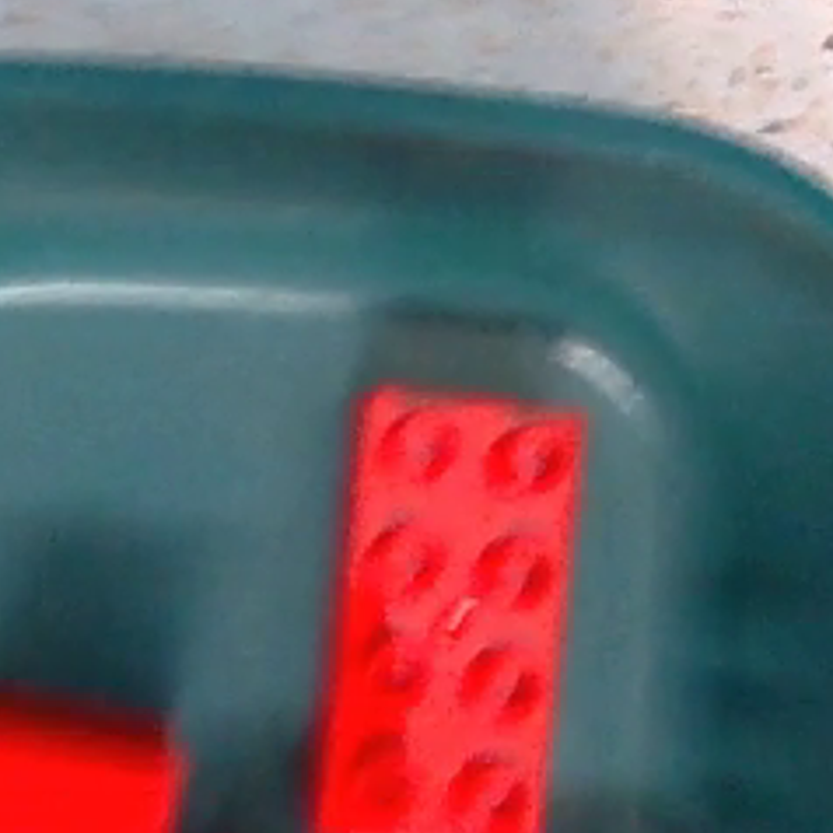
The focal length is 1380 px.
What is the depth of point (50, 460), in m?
0.208
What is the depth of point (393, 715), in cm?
19.2
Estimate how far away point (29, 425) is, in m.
0.208
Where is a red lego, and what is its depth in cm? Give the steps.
Location: (449, 621)
Edges: (334, 613), (563, 638)
Span in the image = √((563 − 334)² + (638 − 613)²) = 230 px
Real span ≈ 3.3 cm
Distance from the camera = focal length × real span / span in the image = 1380 × 3.3 / 230 = 19.8 cm
